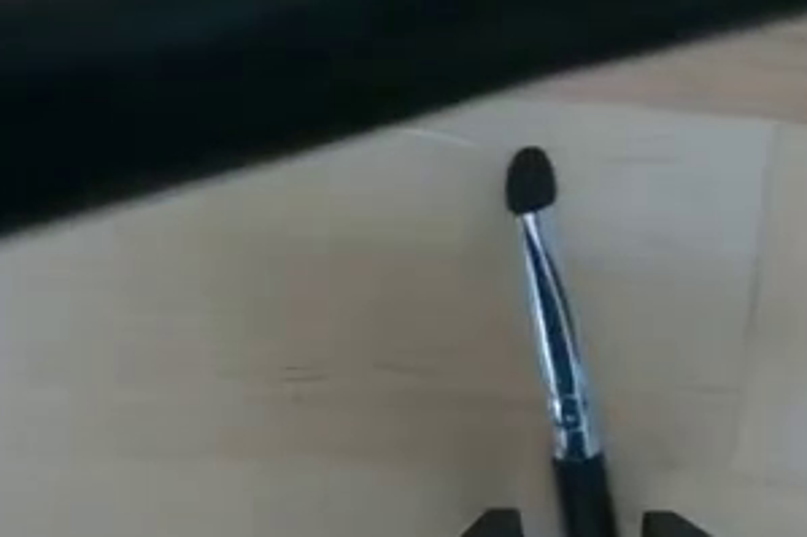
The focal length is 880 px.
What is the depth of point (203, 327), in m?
0.10
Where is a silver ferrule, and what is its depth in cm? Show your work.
Pixel: (546, 295)
Edge pixels: (537, 211), (579, 458)
Span in the image = √((579 − 537)² + (458 − 211)²) = 251 px
Physical span ≈ 3.1 cm
Depth = focal length × physical span / span in the image = 880 × 3.1 / 251 = 10.9 cm
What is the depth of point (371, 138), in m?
0.10
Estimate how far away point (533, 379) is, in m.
0.11
